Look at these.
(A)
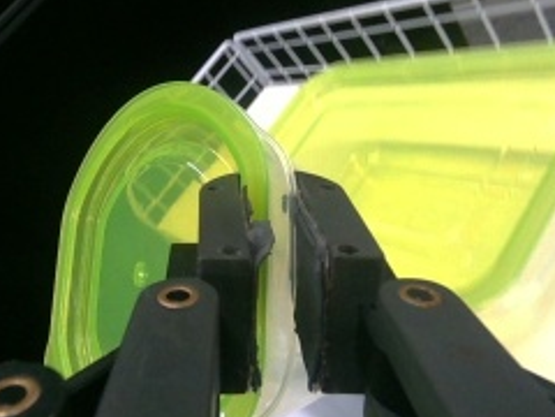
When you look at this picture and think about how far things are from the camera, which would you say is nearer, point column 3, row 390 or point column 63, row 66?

point column 3, row 390

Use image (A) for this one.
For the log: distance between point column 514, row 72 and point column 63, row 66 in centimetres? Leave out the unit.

109

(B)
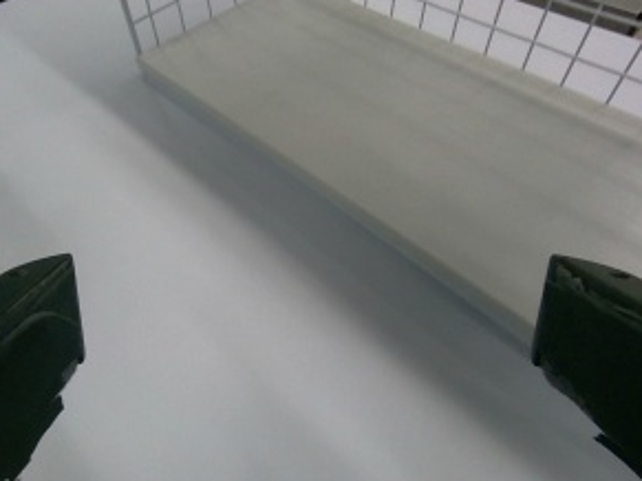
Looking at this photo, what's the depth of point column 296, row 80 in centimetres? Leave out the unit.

30

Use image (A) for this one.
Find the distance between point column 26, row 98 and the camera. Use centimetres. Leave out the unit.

105

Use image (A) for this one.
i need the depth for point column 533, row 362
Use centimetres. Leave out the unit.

17

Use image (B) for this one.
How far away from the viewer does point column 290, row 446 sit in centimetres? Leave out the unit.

19

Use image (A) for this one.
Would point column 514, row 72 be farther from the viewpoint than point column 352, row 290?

Yes.

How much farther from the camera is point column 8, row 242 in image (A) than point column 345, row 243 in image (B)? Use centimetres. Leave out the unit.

84

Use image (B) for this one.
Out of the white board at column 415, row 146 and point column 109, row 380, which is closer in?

point column 109, row 380

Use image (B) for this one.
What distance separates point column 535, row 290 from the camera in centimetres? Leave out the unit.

21

